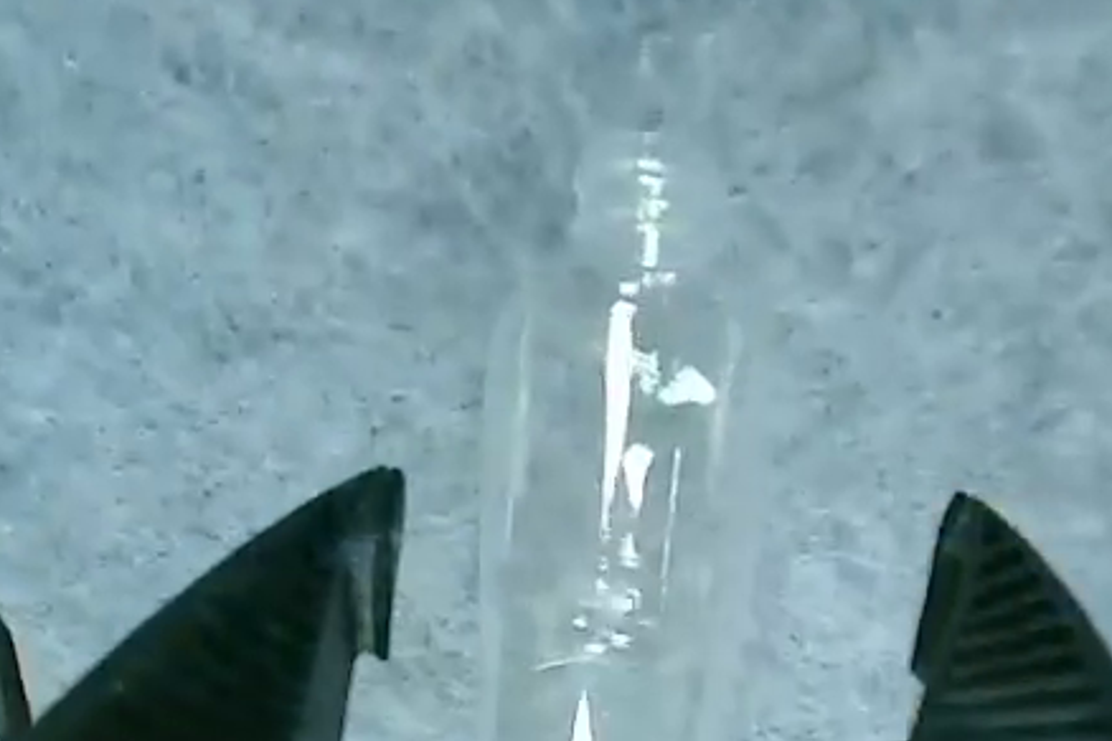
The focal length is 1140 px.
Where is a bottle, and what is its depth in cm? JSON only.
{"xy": [613, 562], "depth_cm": 19.9}
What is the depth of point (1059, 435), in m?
0.176
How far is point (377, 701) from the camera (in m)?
0.223
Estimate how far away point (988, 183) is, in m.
0.161
